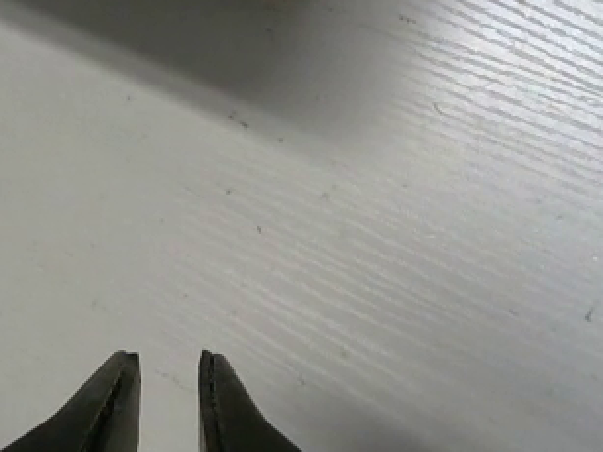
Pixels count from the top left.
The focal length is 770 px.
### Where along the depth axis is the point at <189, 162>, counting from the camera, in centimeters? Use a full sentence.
The range from the camera to the point at <189, 162> is 26cm.

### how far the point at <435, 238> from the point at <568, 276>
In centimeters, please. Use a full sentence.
The estimated distance from the point at <568, 276> to the point at <435, 238> is 4cm.

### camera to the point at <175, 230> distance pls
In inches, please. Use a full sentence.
The point at <175, 230> sits 10in from the camera.

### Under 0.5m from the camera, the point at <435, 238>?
yes

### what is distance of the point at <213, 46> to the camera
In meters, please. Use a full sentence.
The point at <213, 46> lies at roughly 0.26m from the camera.

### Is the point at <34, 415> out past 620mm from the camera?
no

